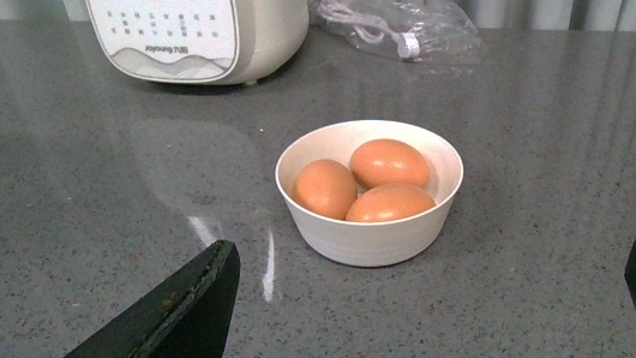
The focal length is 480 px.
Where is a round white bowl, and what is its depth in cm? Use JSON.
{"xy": [351, 243], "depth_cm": 27.1}
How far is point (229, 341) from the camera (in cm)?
24.6
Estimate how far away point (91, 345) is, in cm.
6.9
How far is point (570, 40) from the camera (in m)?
0.66
